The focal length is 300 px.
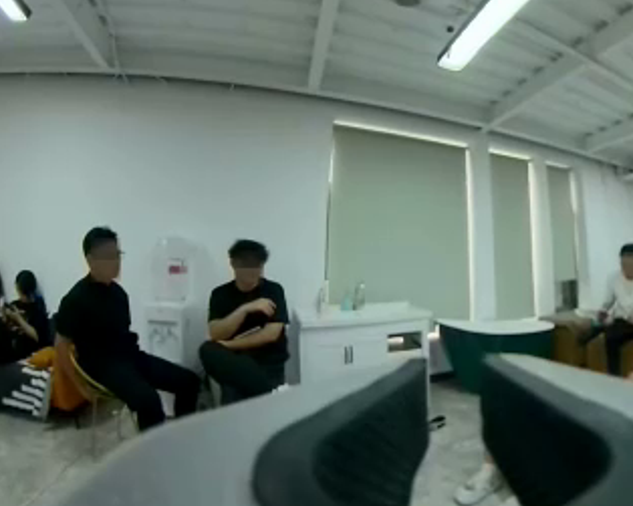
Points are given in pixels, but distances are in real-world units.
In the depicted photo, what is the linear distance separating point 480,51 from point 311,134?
1658 millimetres

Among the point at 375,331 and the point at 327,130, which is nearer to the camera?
the point at 375,331

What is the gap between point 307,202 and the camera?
2.744 meters

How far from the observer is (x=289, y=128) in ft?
9.000

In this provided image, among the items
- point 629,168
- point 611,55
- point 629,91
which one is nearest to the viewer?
point 611,55

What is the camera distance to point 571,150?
2712 mm

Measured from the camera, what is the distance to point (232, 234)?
266.3 centimetres

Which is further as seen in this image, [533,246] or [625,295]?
[533,246]

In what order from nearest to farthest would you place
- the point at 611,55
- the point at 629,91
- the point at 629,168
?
1. the point at 611,55
2. the point at 629,91
3. the point at 629,168

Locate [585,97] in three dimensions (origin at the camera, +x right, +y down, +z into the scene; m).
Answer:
(2.540, -1.554, 1.938)

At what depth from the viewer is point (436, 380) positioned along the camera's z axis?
2.659m

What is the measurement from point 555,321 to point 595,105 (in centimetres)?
239.6

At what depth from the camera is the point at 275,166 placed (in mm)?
2718

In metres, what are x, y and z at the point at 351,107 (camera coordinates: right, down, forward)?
(0.273, -1.410, 2.812)

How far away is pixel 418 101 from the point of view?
101.88 inches

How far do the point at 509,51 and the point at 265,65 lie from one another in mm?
2088

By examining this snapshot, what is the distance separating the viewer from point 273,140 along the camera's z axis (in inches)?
107.25

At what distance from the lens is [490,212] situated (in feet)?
9.402

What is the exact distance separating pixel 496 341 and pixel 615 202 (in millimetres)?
3416

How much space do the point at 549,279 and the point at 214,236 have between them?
11.612 ft

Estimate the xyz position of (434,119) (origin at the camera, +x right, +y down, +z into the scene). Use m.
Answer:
(1.192, -1.446, 2.908)

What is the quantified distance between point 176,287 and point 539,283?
3658 millimetres

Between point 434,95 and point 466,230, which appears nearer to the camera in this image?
point 434,95
